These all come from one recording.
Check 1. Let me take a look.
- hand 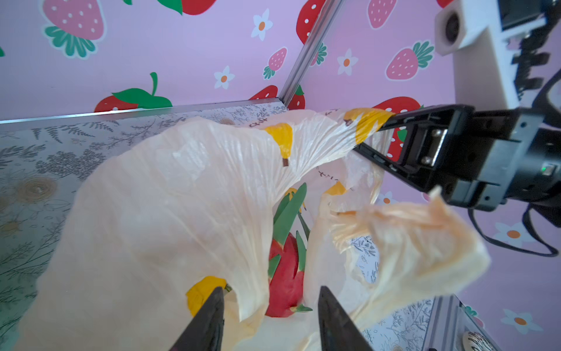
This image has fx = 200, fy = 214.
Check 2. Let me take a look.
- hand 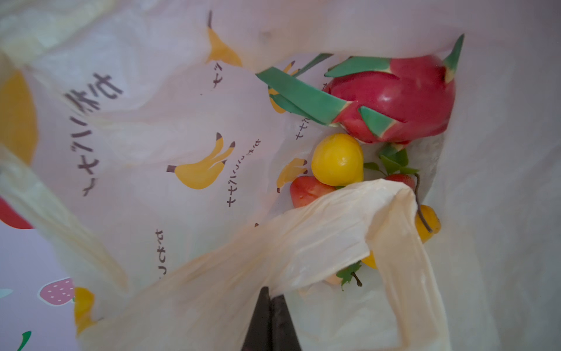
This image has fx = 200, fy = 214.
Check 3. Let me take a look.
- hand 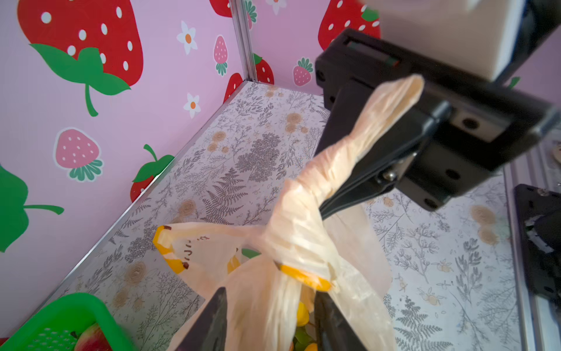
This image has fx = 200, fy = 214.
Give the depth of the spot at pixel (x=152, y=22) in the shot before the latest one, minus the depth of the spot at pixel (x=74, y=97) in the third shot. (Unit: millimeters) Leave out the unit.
-274

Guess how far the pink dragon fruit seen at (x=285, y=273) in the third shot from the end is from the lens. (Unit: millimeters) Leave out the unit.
277

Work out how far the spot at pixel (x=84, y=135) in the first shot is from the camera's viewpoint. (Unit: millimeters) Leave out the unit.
345

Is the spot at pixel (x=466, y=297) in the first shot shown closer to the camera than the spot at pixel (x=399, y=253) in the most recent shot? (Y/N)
N

